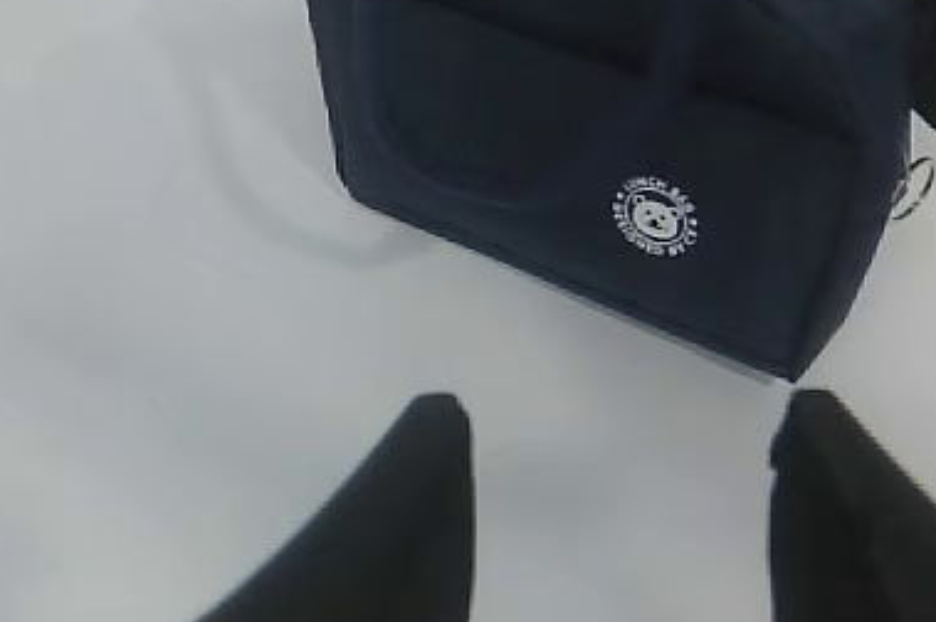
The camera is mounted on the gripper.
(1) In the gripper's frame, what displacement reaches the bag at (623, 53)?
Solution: 0.4 cm right, 3.1 cm down, 26.1 cm forward.
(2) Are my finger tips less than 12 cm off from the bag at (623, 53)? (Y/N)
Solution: N.
